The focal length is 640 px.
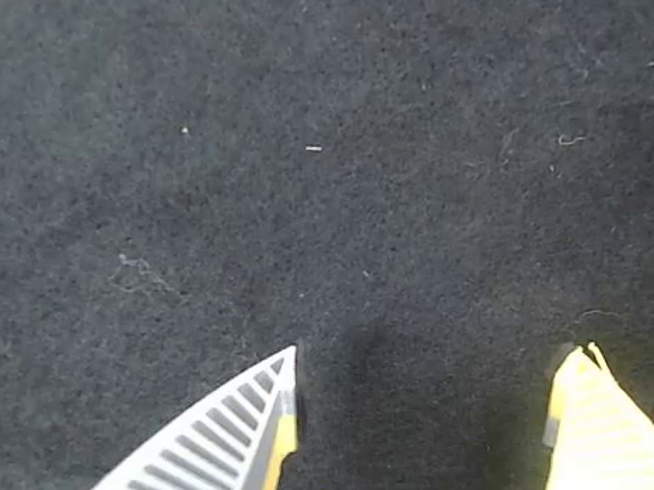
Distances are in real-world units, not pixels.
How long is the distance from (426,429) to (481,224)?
4.9 cm

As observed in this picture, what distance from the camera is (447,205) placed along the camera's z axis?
0.143 metres

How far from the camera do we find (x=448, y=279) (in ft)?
0.474

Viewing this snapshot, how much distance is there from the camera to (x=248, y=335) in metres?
0.145

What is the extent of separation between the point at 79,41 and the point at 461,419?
0.119 m

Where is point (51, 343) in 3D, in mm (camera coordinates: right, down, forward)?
(-63, 22, 145)

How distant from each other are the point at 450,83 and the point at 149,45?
6.5cm

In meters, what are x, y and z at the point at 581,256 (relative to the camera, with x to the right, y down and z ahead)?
(0.058, 0.003, 0.144)

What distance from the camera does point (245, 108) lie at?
0.141 m

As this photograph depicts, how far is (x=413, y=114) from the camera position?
5.54 inches

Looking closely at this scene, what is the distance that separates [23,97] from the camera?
0.140 m

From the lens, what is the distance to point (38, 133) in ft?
0.462

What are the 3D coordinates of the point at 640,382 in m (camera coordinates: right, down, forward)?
(0.073, 0.032, 0.147)

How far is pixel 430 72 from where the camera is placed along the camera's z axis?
14.0cm

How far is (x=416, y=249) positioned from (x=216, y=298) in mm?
47

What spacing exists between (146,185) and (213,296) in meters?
0.029

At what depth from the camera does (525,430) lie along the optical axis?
148mm

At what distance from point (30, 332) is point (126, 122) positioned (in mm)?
52
